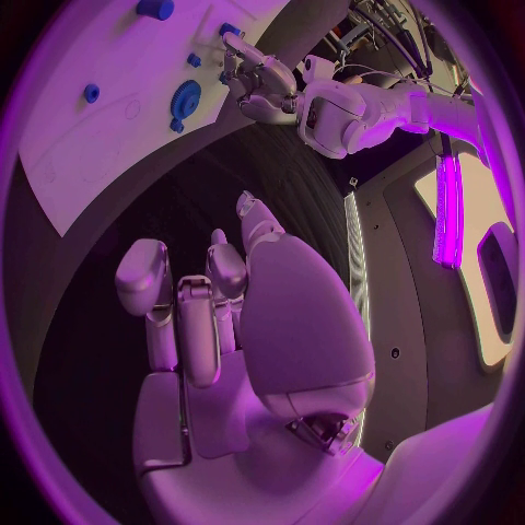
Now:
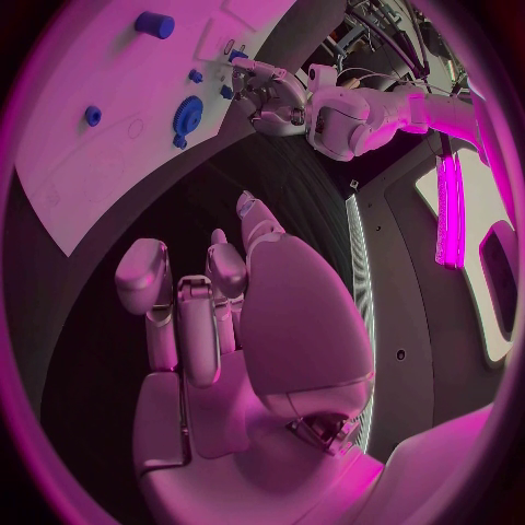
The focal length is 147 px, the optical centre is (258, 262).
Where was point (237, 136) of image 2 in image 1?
[236, 125]
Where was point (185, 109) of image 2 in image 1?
[183, 93]
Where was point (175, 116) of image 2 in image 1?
[173, 99]
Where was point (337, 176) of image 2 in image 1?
[336, 173]
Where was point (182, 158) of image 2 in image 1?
[179, 142]
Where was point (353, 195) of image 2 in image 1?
[352, 192]
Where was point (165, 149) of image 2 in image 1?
[162, 132]
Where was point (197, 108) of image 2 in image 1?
[195, 93]
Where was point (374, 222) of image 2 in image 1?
[372, 221]
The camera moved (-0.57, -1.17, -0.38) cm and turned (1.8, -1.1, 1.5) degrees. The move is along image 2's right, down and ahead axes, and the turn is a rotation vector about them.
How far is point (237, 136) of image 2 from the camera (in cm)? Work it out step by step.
In image 1: (236, 125)
Lens distortion: too large to triangulate
Depth ~ 48.5 cm
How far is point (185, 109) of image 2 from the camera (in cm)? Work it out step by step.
In image 1: (183, 93)
Lens distortion: too large to triangulate
Depth ~ 15.9 cm
